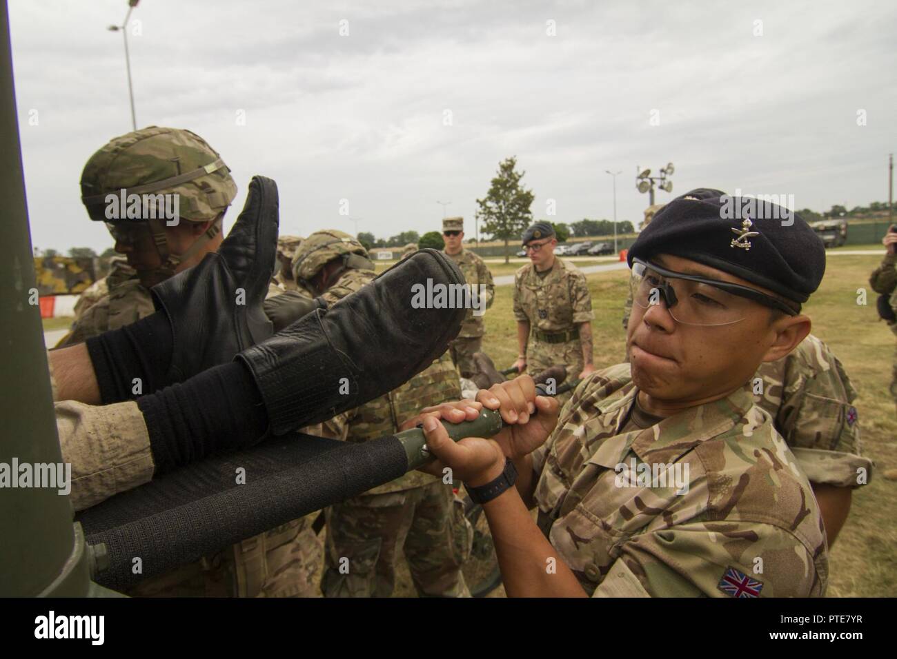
| camera proximity the camouflage helmet cover at 158,169 vs the camouflage combat shirt at 671,528 | camouflage combat shirt |
| approx. length of the camouflage helmet cover at 158,169 (meters) | 0.27 |
